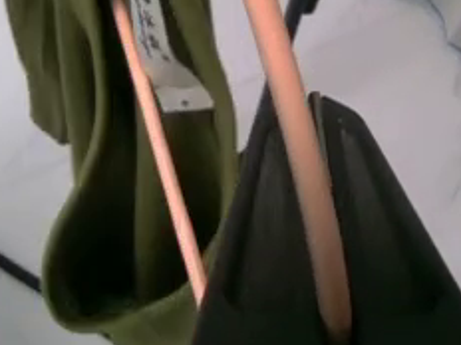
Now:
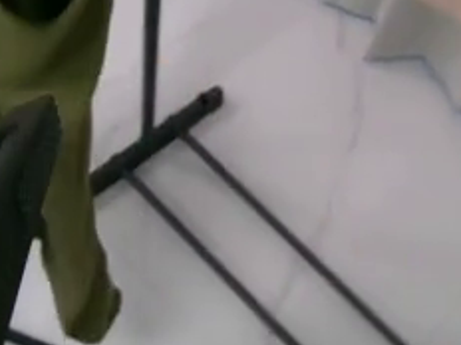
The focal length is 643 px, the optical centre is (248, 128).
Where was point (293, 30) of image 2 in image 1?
[412, 67]
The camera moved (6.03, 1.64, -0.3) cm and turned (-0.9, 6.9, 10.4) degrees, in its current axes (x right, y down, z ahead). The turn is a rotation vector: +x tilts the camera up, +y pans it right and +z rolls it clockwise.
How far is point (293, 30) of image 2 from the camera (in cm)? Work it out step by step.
In image 1: (412, 67)
Lens distortion: small
Corrected for the turn = (412, 67) rotated by (0.9, -6.9, -10.4) degrees = (318, 37)
Shift in x = 318 - 293 = 25 px
Pixels from centre = 318 - 248 = 70 px
Depth = (focal length * move right - pixels from centre * move ahead) / shift = (643 * 6.03 - 70 * (-0.3)) / 25 = (3877.29 - (-21)) / 25 = 3898.29 / 25 = 155.9 cm
